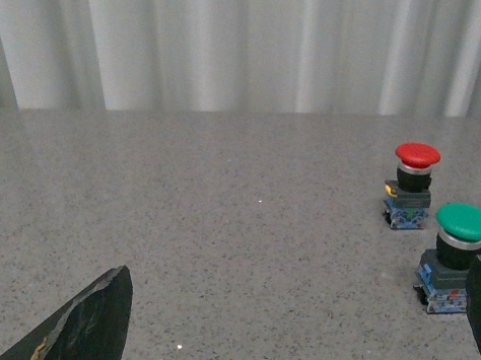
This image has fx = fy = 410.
(1) Which is nearest the camera out of the red-capped button @ (415, 154) and the green-capped button @ (465, 220)?
Solution: green-capped button
(2) How much is the width of the red-capped button @ (415, 154)? Give it in millimetres. Just the number.
Solution: 37
(3) Can you estimate how far the green-capped button @ (465, 220) is from the red-capped button @ (415, 154)? Give it in millimetres. Just the number.
Solution: 103
